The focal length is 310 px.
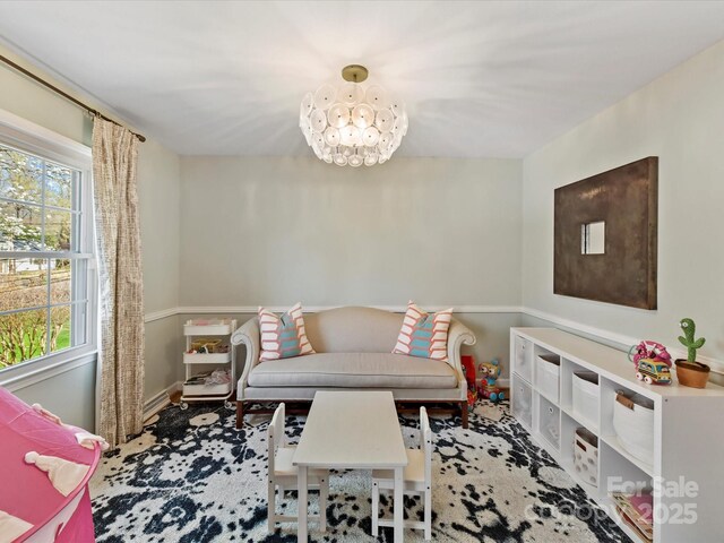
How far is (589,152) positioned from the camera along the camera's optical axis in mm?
2406

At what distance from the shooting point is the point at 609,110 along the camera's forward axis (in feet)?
7.30

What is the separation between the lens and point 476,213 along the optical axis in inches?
131

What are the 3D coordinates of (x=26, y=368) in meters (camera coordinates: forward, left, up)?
(1.83, 1.99, -0.57)

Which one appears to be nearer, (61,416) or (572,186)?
(61,416)

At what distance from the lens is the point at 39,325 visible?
197 cm

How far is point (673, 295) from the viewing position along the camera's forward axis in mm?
1792

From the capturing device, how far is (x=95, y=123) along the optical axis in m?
2.13

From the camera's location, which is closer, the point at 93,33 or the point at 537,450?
the point at 93,33

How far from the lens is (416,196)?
3311mm

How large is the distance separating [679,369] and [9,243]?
368 centimetres

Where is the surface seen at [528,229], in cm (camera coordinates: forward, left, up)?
(324, -174, 44)

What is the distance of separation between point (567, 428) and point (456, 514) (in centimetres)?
101

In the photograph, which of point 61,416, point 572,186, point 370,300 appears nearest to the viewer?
point 61,416

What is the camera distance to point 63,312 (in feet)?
7.00

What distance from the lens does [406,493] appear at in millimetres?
1526

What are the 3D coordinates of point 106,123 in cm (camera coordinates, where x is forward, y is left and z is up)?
(219, 181, 105)

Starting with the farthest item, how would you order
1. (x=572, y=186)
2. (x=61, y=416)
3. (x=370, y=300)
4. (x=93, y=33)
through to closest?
1. (x=370, y=300)
2. (x=572, y=186)
3. (x=61, y=416)
4. (x=93, y=33)

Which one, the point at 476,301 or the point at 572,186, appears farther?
the point at 476,301

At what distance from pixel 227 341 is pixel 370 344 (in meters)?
1.49

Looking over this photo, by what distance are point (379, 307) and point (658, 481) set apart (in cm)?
232

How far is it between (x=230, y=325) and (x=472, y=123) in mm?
2823

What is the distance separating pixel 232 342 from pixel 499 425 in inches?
91.9
